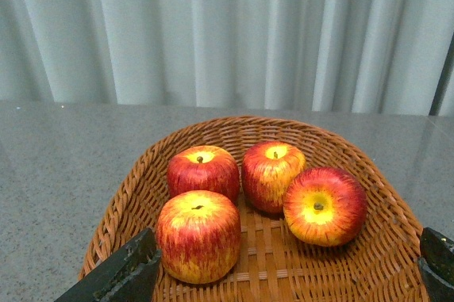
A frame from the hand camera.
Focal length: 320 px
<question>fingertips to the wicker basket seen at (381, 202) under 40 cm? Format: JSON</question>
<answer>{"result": true}</answer>
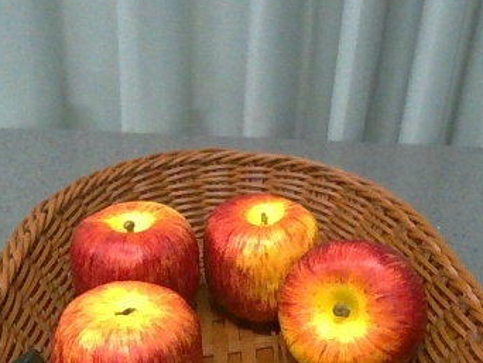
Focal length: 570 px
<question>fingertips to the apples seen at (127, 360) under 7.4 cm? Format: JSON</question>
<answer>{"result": false}</answer>
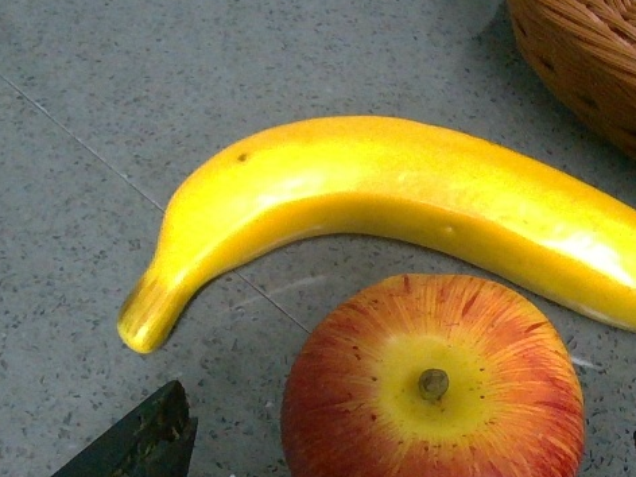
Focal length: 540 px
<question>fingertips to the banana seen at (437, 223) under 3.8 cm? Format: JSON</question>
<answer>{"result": false}</answer>
